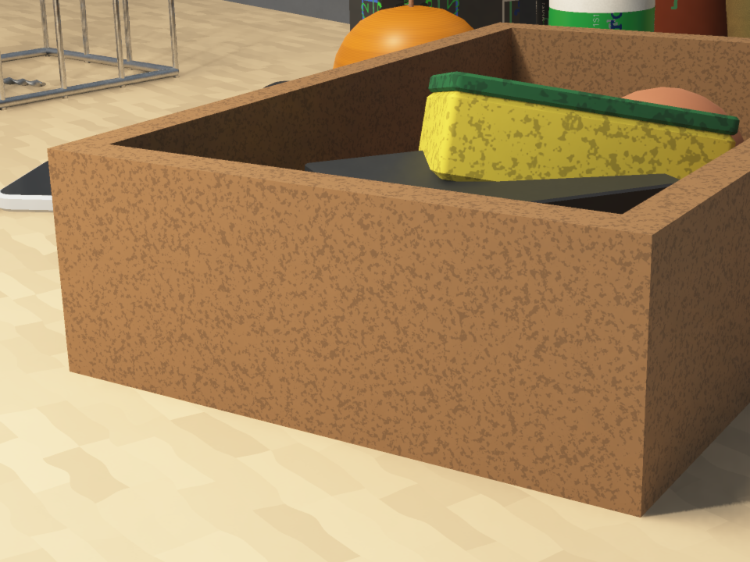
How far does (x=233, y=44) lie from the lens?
111.6 centimetres

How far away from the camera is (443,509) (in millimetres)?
362

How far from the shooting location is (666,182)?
1.432 feet

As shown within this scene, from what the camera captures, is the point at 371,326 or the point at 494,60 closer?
the point at 371,326

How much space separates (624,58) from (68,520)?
0.367 metres

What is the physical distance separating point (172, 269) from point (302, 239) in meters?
0.052

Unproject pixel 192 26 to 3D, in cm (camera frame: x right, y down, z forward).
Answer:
(-16.0, -22.3, 122.3)

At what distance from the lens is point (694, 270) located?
1.184 feet

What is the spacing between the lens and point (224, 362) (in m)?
0.420

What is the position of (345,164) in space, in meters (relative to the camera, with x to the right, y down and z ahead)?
(-0.010, -0.039, 0.469)

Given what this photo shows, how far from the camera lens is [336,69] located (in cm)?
55.8

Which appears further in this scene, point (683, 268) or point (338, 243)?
point (338, 243)

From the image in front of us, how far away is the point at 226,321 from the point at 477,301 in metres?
0.087

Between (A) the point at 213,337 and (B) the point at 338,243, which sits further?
(A) the point at 213,337

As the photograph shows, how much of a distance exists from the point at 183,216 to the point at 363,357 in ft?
0.231

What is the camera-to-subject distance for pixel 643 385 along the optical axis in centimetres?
34.4

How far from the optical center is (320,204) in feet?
1.257

